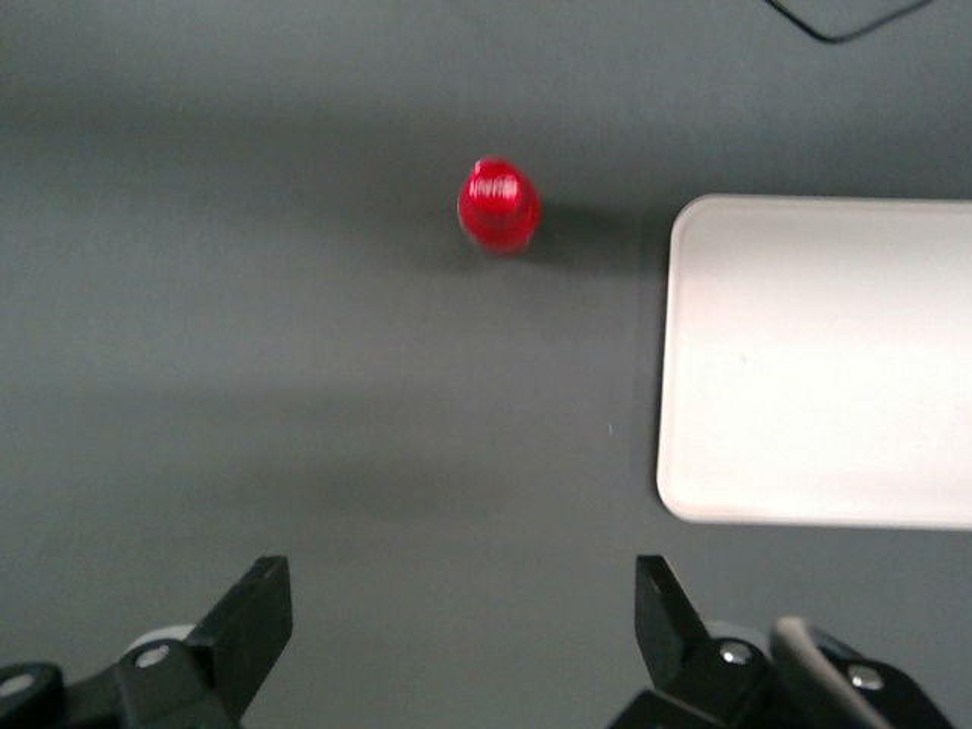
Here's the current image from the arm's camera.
As the gripper's camera sees it, which way, up or down, to aim at the red cap? Reply in plain English. Answer: Up in the wrist-cam view.
Report the distance the red cap lies ahead of the fingertips along the gripper's heading. Reply in plain English. Answer: About 164 mm, forward only.
Does the red cap sit on the left-hand side of the gripper in this picture? True or false? Answer: False
